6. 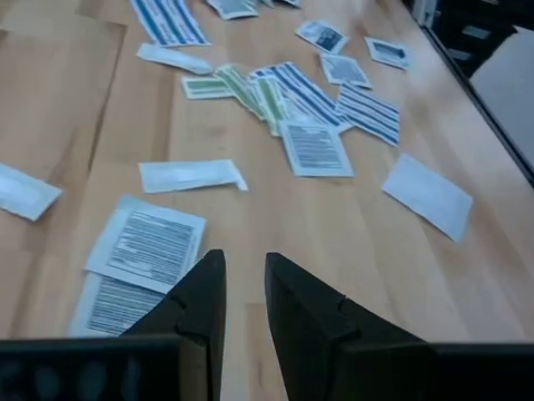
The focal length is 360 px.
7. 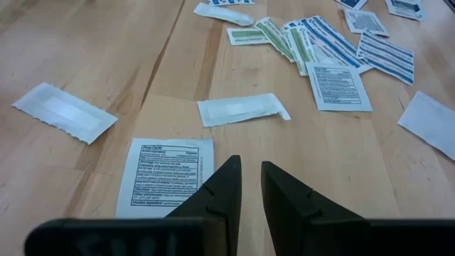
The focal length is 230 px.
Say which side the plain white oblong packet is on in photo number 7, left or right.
left
